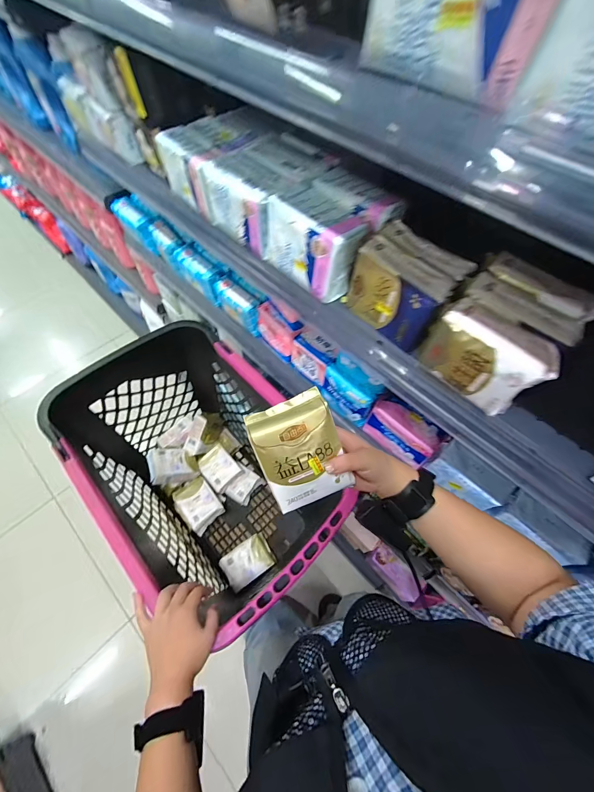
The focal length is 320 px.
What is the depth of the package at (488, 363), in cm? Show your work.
Edges: (454, 304), (556, 379)
True size ≈ 13.9 cm
Size in the image = √((556 − 454)² + (379 − 304)²) = 127 px
Depth = focal length × true size / size in the image = 320 × 13.9 / 127 = 35.0 cm
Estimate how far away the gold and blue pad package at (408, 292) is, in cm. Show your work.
Edges: (354, 261), (437, 316)
True size ≈ 12.3 cm
Size in the image = √((437 − 354)² + (316 − 261)²) = 100 px
Depth = focal length × true size / size in the image = 320 × 12.3 / 100 = 39.4 cm
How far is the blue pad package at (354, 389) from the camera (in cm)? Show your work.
Edges: (326, 370), (374, 404)
True size ≈ 10.8 cm
Size in the image = √((374 − 326)² + (404 − 370)²) = 59 px
Depth = focal length × true size / size in the image = 320 × 10.8 / 59 = 58.6 cm
